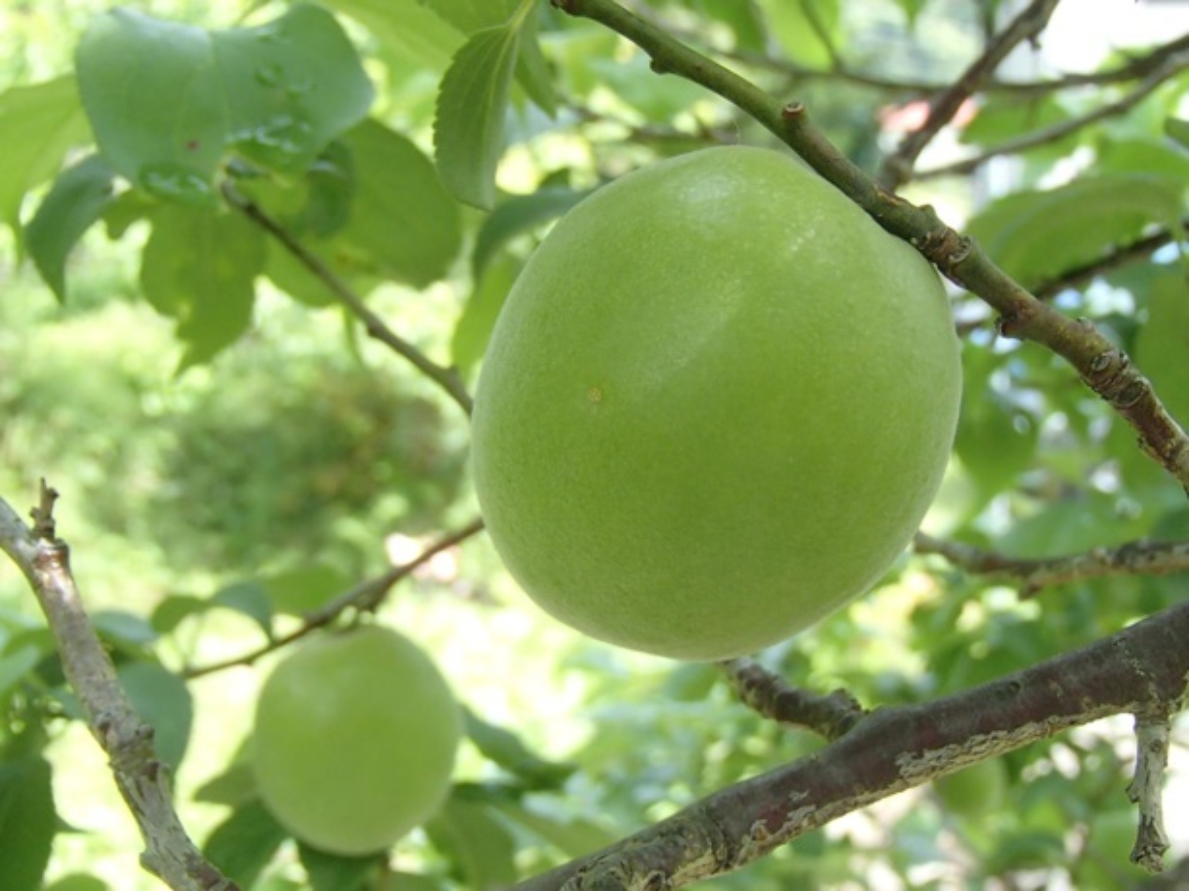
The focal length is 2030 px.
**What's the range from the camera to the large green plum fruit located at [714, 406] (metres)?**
0.159 metres

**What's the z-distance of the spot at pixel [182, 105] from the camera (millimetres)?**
200 millimetres

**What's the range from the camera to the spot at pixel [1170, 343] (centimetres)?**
23.2 centimetres

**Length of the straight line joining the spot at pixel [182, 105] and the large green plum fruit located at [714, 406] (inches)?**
2.8 inches

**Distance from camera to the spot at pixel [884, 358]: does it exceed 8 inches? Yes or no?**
no

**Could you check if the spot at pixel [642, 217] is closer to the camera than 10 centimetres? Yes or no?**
no

